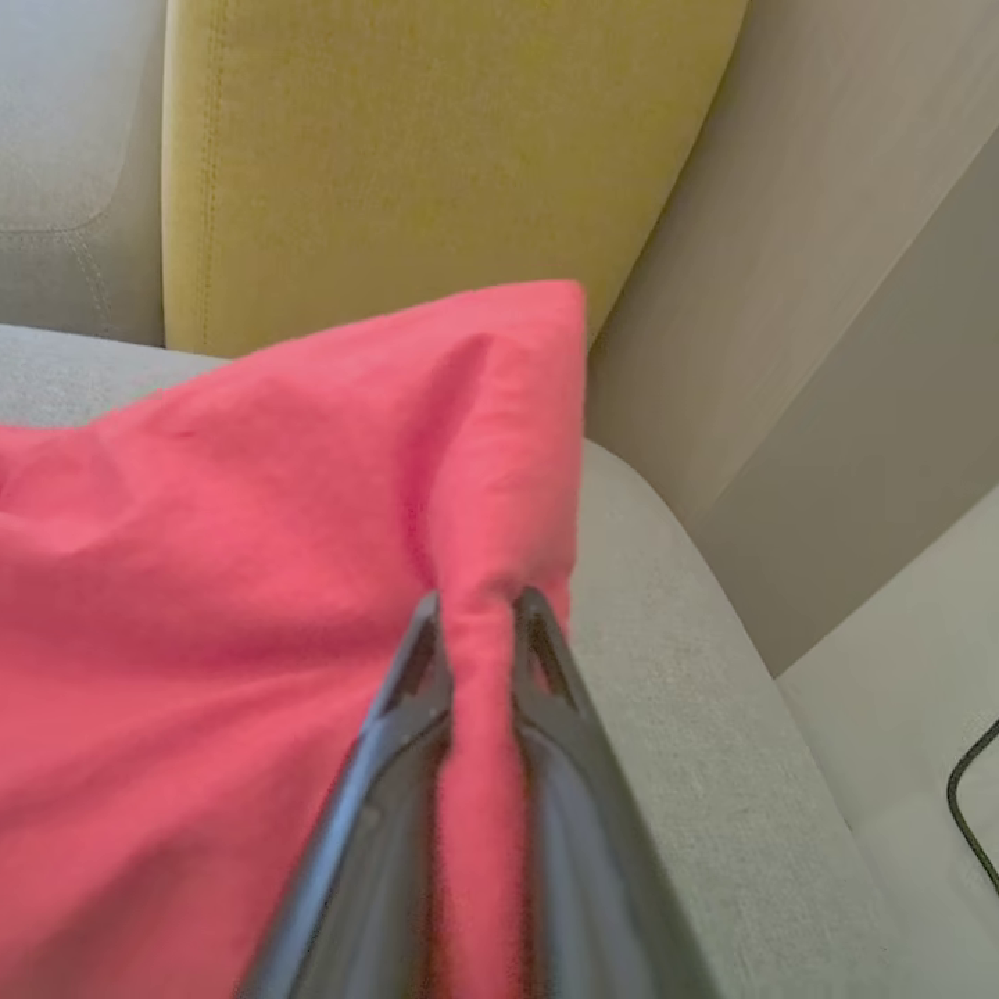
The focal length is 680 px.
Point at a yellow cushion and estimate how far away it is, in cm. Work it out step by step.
Location: (426, 147)
Edges: (163, 178), (675, 178)
Apparent span = 675 - 163 = 512 px
True span ≈ 31.2 cm
Distance from the camera = focal length · true span / apparent span = 680 · 31.2 / 512 = 41.4 cm
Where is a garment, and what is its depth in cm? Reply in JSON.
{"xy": [2, 647], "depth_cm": 11.3}
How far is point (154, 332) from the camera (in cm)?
50.1
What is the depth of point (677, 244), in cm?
45.4
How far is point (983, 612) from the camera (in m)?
0.507
